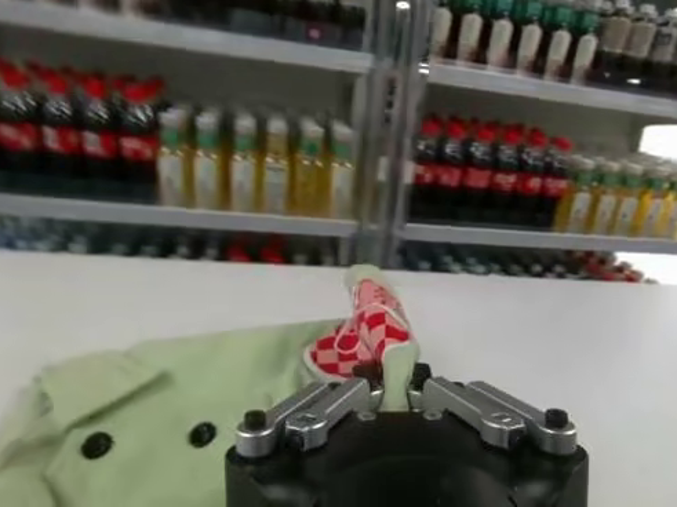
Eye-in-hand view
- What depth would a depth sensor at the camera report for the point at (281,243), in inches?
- 47.6 inches
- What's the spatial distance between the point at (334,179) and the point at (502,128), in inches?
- 19.5 inches
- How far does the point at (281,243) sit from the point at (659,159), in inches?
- 43.1 inches
